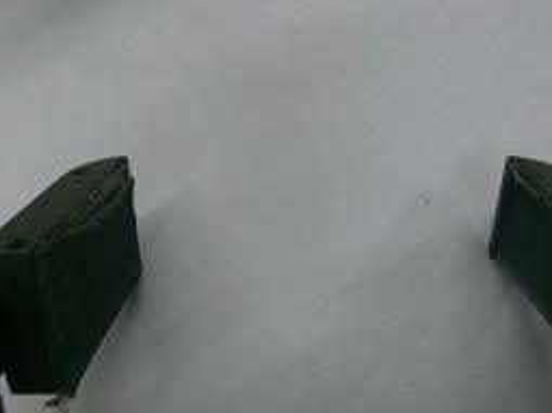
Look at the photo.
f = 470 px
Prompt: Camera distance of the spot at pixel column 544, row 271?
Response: Looks like 79 mm.

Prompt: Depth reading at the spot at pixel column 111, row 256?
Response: The depth is 80 mm.

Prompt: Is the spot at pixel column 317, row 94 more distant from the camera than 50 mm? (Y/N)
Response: Y

